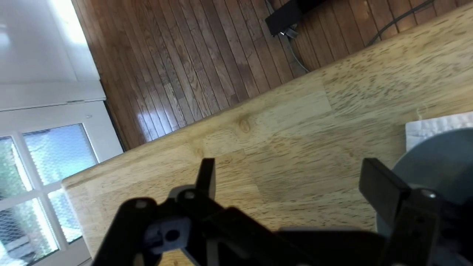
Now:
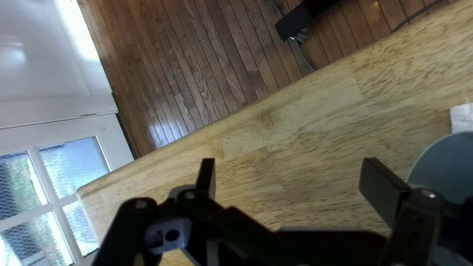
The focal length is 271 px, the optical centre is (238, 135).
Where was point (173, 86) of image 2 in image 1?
[162, 76]
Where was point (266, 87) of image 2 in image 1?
[256, 81]
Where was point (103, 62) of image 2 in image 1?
[91, 48]
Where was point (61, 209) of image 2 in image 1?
[46, 196]
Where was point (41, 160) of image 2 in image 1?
[25, 146]
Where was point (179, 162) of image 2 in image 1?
[161, 159]
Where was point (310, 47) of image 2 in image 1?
[300, 43]
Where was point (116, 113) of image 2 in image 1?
[103, 101]
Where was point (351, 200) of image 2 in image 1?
[318, 201]
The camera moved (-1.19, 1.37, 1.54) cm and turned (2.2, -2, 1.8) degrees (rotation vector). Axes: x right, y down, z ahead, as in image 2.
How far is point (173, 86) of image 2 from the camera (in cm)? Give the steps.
Match in image 1: (162, 76)
Lens distortion: small
Without the rotation = (162, 76) rotated by (-2.2, 2, -1.8) degrees = (171, 90)
Shift in y = 90 - 86 = 4 px, too small to triangulate
Depth by eye ≈ 160.3 cm
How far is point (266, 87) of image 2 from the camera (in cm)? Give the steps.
Match in image 1: (256, 81)
Lens distortion: small
Without the rotation = (256, 81) rotated by (-2.2, 2, -1.8) degrees = (264, 91)
Shift in y = 91 - 87 = 4 px, too small to triangulate
Depth by eye ≈ 128.4 cm
